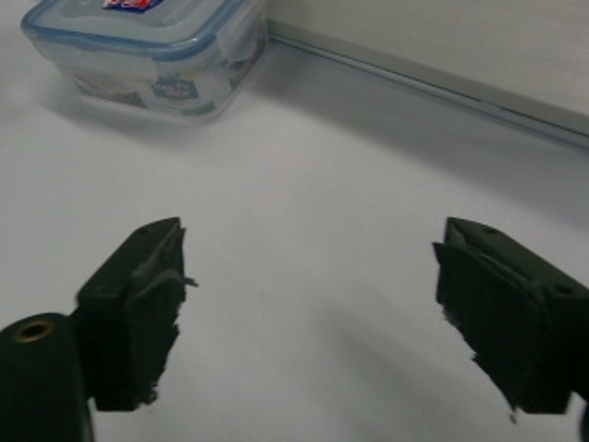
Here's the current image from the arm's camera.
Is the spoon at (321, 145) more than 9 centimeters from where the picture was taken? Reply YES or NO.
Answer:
No spoon visible
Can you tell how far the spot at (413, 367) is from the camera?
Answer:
13.8 centimeters
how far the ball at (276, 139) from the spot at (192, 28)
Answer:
Not visible
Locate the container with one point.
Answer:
(150, 48)
